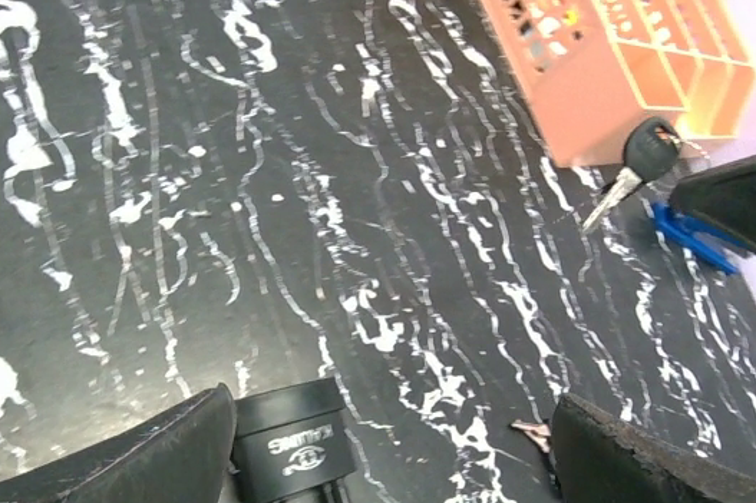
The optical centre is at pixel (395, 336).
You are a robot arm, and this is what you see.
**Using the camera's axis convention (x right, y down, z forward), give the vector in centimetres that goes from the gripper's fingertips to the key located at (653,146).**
(12.4, -10.9, 11.5)

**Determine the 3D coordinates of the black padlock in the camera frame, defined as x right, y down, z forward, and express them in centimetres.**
(-4.6, 5.0, 25.2)

